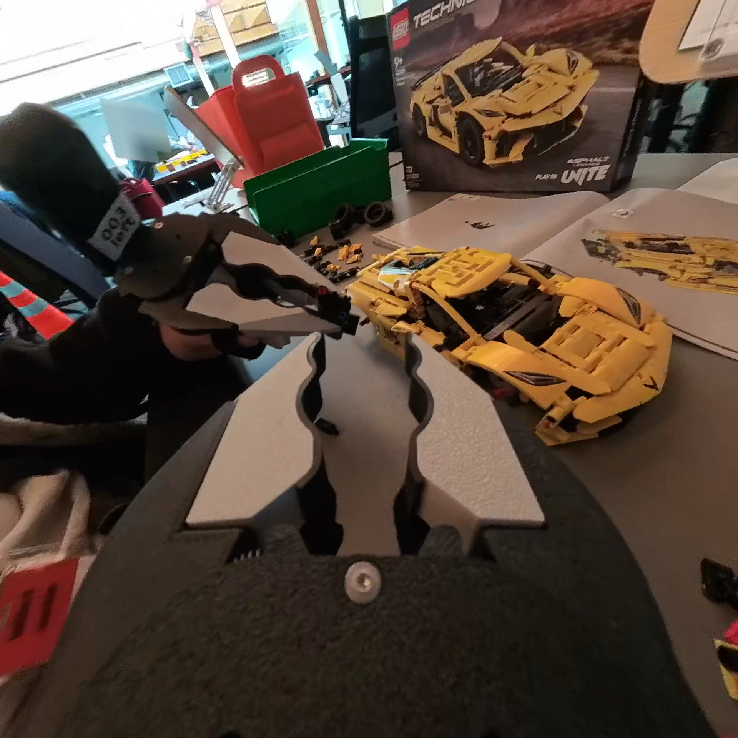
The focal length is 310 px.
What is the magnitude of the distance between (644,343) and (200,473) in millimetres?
239

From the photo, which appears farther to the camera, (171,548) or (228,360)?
(228,360)

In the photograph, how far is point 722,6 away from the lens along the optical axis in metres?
0.259

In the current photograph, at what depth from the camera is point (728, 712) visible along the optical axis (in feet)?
0.360

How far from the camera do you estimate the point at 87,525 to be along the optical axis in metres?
0.225

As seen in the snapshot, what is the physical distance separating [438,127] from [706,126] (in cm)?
125.5

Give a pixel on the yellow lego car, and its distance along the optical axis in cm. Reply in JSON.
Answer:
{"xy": [519, 319], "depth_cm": 22.3}

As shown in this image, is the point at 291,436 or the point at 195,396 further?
the point at 195,396

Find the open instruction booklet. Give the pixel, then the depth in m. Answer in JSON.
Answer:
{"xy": [599, 235], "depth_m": 0.313}

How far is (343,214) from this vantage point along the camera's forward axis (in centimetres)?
58.7

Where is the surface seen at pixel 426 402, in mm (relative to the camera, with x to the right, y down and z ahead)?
(18, 10, 96)

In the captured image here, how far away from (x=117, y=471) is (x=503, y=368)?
13.11 inches

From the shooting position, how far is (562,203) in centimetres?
39.4

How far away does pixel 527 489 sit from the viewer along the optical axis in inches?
2.68

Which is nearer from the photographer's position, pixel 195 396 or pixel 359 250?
pixel 195 396

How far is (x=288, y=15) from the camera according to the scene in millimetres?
4500

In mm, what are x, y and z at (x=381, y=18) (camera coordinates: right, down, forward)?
(53, -1540, 1361)

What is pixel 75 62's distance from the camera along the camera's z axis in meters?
4.098

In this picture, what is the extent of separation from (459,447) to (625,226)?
1.229ft
